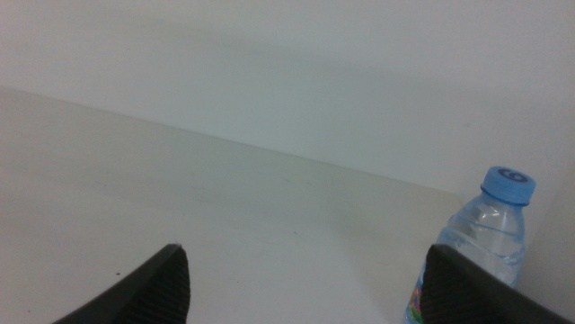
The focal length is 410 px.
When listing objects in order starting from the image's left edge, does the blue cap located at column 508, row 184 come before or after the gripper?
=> After.
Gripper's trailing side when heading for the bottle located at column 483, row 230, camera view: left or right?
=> Left.
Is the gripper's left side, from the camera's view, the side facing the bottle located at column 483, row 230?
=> No.
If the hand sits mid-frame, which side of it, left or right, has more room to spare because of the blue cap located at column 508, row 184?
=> Left.
